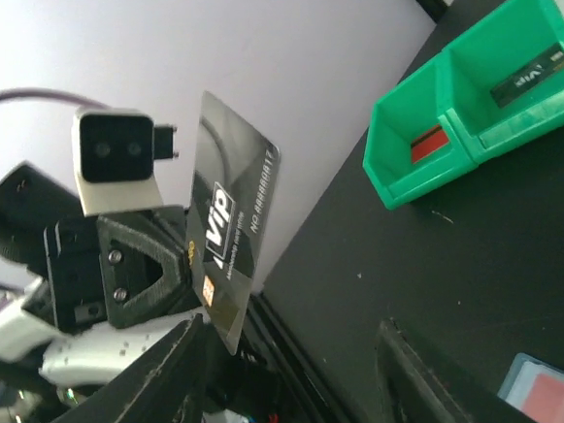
- camera to the point at (409,392) distance pls
[centimeters] No need to be exact. Just the number.
= 7
- Which of the point at (83,177) and the point at (89,338) is at the front, depth-wise?
= point at (83,177)
- Distance of the point at (303,13) from the lens (centimeters)? No need to be exact. Just the number.
= 73
